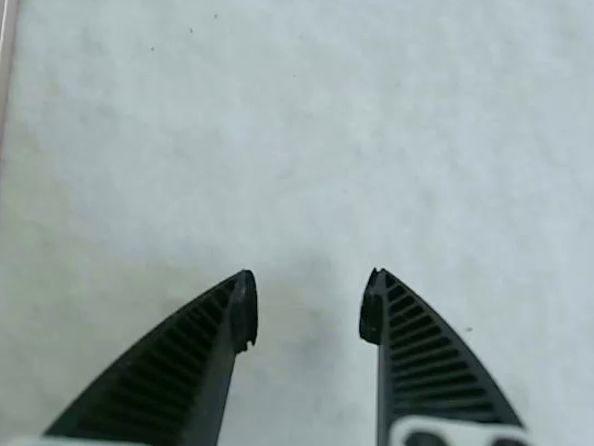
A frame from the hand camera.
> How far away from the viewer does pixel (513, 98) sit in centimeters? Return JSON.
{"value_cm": 21.3}
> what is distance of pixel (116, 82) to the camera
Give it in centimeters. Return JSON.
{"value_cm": 20.0}
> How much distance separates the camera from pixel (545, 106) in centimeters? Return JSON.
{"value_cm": 21.4}
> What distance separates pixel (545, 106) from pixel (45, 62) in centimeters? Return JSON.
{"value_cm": 20.7}
